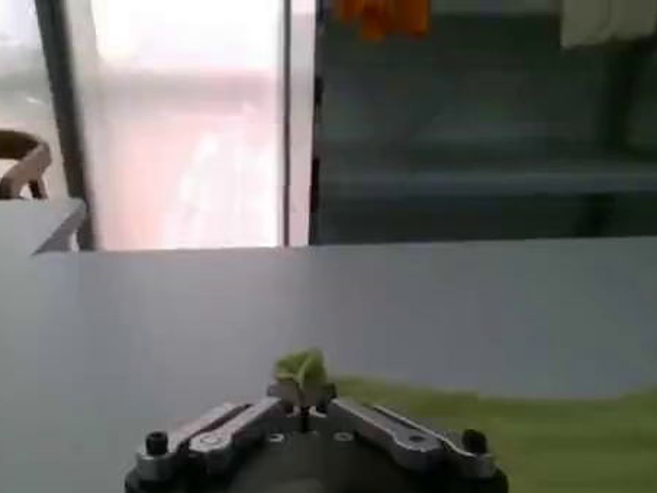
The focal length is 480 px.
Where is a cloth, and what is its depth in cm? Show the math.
Position in the image: (622, 25)
Endpoints: (562, 23), (656, 23)
Size in the image = 656 - 562 = 94 px
Real size ~ 19.2 cm
Distance = focal length * real size / size in the image = 480 * 19.2 / 94 = 98.0 cm
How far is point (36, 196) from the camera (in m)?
1.326
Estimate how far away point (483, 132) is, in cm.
139.4
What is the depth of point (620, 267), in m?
0.463
